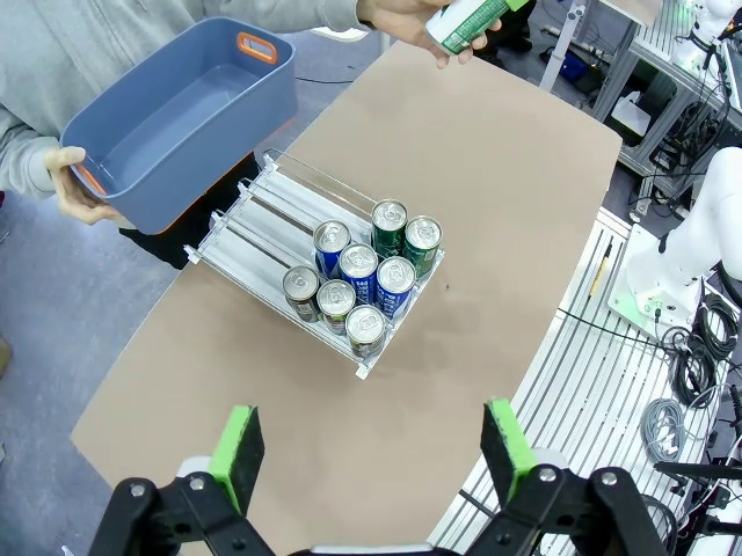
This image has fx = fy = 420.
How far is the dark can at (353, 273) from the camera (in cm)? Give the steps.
Real size ≈ 4.4 cm
Edge pixels: (341, 273), (375, 273)
Size in the image = 375 − 341 = 34 px
Distance from the camera = focal length × real size ÷ size in the image = 420 × 4.4 ÷ 34 = 54.4 cm
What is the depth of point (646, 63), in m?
1.660
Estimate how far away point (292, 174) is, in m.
0.768
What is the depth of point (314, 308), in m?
0.589
